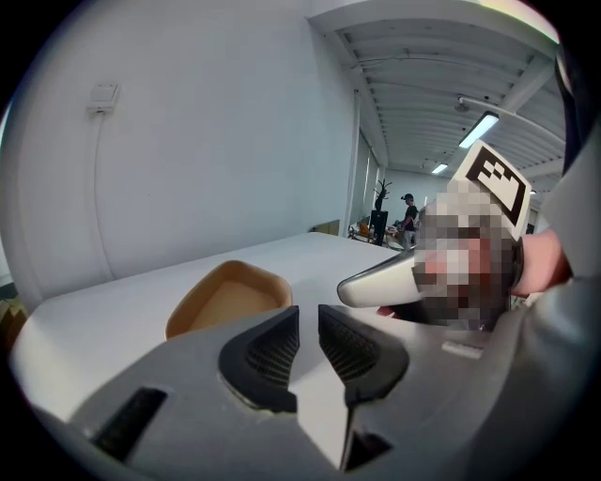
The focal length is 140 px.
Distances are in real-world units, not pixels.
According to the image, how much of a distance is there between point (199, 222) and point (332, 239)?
57.4cm

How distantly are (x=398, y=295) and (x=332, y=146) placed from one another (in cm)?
134.5

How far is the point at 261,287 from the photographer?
22.5 centimetres

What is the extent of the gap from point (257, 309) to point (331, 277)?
0.215m

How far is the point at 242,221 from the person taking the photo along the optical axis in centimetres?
58.2

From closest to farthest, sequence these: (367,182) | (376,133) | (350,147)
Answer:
(350,147)
(376,133)
(367,182)

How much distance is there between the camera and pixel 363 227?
8.322ft

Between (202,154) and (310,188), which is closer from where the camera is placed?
(202,154)

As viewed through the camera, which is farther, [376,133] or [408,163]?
[408,163]

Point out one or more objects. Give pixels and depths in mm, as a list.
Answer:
- container (228, 297): 196 mm

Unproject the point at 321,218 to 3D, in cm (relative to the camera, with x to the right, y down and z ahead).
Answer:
(16.8, -18.6, 120.7)

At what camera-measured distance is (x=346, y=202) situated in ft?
5.644

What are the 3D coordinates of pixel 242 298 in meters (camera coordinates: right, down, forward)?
(-0.094, 0.093, 0.207)

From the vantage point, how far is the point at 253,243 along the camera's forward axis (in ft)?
2.137

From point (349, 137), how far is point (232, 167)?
153.3 cm

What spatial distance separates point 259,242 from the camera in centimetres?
68.4

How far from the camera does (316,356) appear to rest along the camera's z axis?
16.1cm

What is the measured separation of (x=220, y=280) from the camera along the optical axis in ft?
0.649
